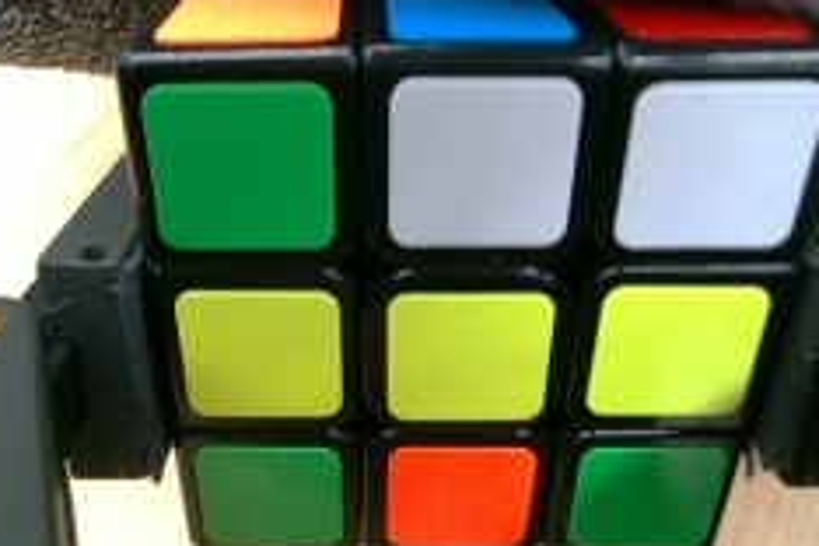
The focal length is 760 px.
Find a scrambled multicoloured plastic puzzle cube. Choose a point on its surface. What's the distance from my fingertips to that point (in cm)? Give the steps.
Where the fingertips would meet: at (424, 181), depth ≈ 11.2 cm
Scrambled multicoloured plastic puzzle cube: at (477, 155), depth ≈ 6.8 cm
Forward = object depth − fingertip depth = 6.8 − 11.2 = -4.4 cm
Right of the fingertips ≈ 0.1 cm
Down from the fingertips ≈ -0.3 cm
Distance = √(forward² + right² + down²) = √((-4.4)² + 0.1² + (-0.3)²) = 4.4 cm
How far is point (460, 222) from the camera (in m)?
0.07
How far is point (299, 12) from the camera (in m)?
0.07
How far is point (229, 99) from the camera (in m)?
0.07
